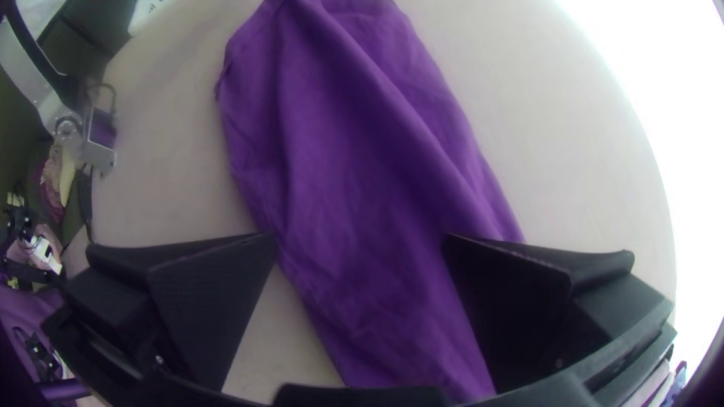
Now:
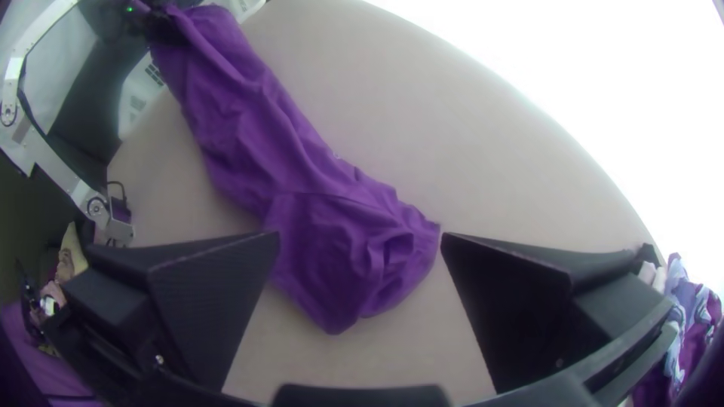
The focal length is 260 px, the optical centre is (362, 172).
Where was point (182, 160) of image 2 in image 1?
[199, 76]
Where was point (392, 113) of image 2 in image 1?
[543, 114]
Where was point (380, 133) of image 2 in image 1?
[526, 138]
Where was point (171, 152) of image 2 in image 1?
[186, 60]
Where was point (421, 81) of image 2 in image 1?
[575, 87]
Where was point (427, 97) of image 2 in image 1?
[579, 111]
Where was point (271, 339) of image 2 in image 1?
[291, 378]
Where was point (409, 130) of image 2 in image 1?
[558, 147]
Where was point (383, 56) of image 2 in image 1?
[532, 29]
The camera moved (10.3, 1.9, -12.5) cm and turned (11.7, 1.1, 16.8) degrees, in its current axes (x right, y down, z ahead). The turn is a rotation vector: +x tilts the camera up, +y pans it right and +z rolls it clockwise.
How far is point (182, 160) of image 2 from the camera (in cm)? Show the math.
In image 1: (199, 76)
Lens distortion: too large to triangulate
Depth ≈ 37.8 cm
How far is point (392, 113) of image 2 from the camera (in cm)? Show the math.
In image 1: (543, 114)
Lens distortion: too large to triangulate
Depth ≈ 32.6 cm
